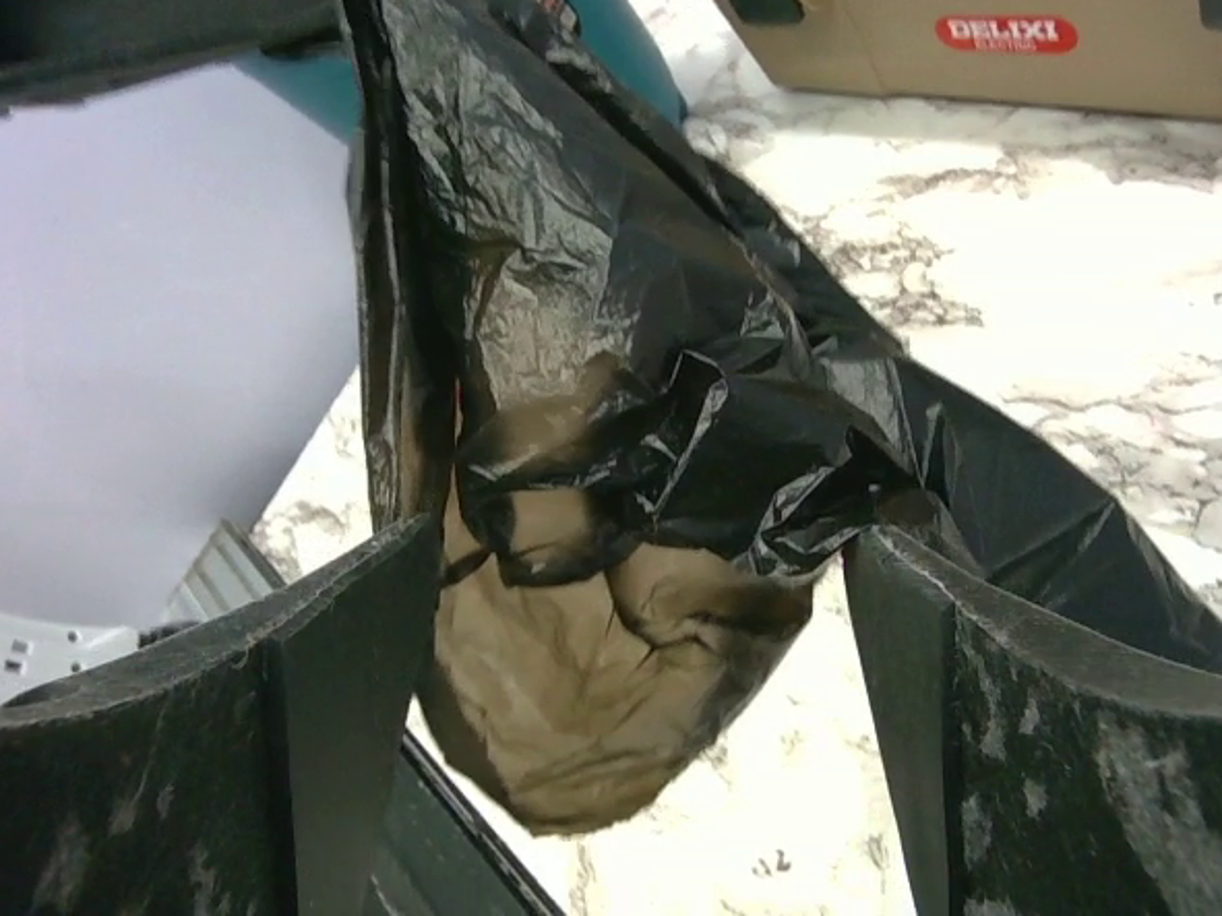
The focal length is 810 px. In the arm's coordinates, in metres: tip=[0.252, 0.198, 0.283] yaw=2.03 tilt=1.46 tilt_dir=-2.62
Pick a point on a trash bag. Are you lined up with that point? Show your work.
Trash bag: pixel (642, 410)
Going straight down, the gripper lands at: (726, 589)
Gap right in the picture: about 0.002 m
Gap up in the picture: about 0.026 m
Picture right, in the arm's axes = (cos(yaw), sin(yaw)) = (cos(2.03), sin(2.03)) = (-0.443, 0.896)
Picture up, in the arm's axes = (-sin(yaw), cos(yaw)) = (-0.896, -0.443)
Move = gap right * picture right + gap up * picture up = 0.002 * (-0.443, 0.896) + 0.026 * (-0.896, -0.443) = (-0.024, -0.010) m
Target = tip + move = (0.252, 0.198) + (-0.024, -0.010) = (0.228, 0.188) m
Length of the move = sqrt((-0.024)^2 + (-0.010)^2) = 0.026 m
Lined up (within 0.02 m)? 0.026 >= 0.02, so no
